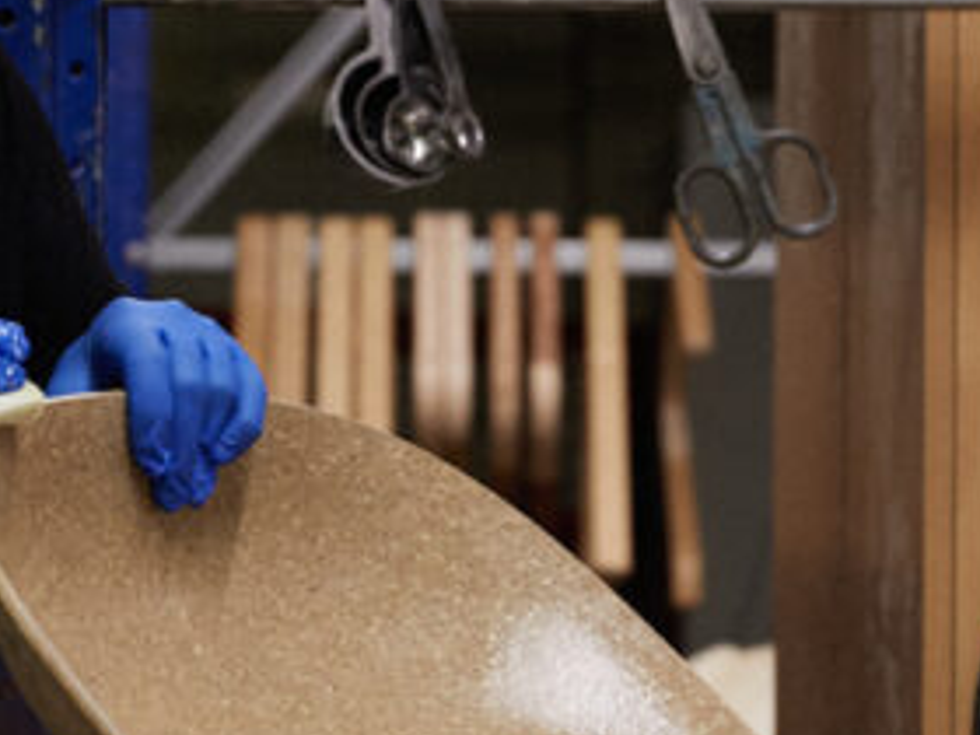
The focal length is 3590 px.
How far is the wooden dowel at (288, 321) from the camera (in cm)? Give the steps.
Edge pixels: (288, 214), (285, 404)
Actual size ≈ 22.5 cm
Size in pixels = √((288 − 285)² + (404 − 214)²) = 190 px
Depth = focal length × actual size / size in pixels = 3590 × 22.5 / 190 = 425.1 cm
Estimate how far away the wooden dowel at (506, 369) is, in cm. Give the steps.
Edge pixels: (506, 214), (503, 491)
Actual size ≈ 34.3 cm
Size in pixels = √((506 − 503)² + (491 − 214)²) = 277 px
Depth = focal length × actual size / size in pixels = 3590 × 34.3 / 277 = 444.5 cm
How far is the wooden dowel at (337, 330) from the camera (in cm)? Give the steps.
Edge pixels: (336, 216), (333, 417)
Actual size ≈ 24.0 cm
Size in pixels = √((336 − 333)² + (417 − 216)²) = 201 px
Depth = focal length × actual size / size in pixels = 3590 × 24.0 / 201 = 428.7 cm
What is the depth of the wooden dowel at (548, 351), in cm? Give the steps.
Edge pixels: (544, 215), (548, 528)
Actual size ≈ 38.9 cm
Size in pixels = √((548 − 544)² + (528 − 215)²) = 313 px
Depth = focal length × actual size / size in pixels = 3590 × 38.9 / 313 = 446.2 cm
